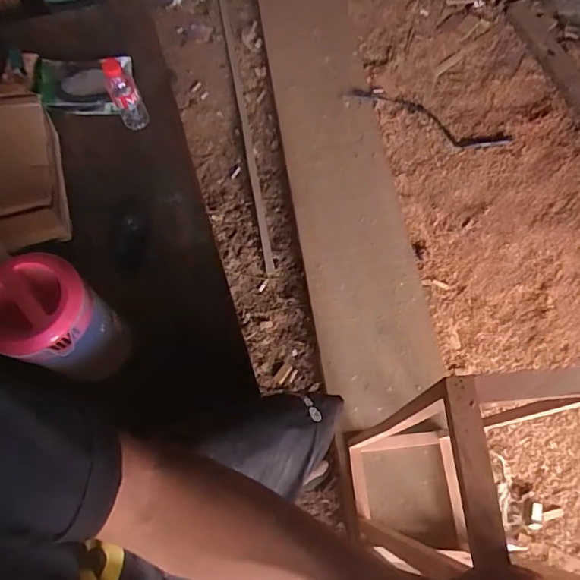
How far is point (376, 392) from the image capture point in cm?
109.7

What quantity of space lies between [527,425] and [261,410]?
75.9 centimetres

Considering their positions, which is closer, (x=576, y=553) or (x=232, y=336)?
(x=232, y=336)

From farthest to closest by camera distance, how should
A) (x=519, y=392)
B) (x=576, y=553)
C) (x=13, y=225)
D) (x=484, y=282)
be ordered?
(x=484, y=282) → (x=576, y=553) → (x=13, y=225) → (x=519, y=392)

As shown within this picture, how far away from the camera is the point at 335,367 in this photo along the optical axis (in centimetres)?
112.4

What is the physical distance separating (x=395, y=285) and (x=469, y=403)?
0.809m

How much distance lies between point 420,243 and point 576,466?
63.3cm

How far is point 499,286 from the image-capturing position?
1228 millimetres

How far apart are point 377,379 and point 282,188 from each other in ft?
1.981

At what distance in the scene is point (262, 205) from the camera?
1.346m

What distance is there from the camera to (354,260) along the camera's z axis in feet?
3.990

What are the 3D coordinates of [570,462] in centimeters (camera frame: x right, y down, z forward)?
(63.3, 39.0, 108.6)

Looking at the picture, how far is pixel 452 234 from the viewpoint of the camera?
1.294m

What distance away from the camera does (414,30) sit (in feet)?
5.387

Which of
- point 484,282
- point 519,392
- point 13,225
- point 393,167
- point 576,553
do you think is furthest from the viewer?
point 393,167

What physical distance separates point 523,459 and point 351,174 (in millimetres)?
831

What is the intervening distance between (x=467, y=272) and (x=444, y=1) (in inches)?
42.61

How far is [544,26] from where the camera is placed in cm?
158.5

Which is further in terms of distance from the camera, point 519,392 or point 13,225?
point 13,225

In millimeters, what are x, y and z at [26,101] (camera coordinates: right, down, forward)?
(-489, -349, 891)

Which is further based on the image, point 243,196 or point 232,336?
point 243,196

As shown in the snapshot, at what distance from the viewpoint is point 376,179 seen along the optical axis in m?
1.350

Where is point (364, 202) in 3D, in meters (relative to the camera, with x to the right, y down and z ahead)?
(0.203, -0.238, 1.306)
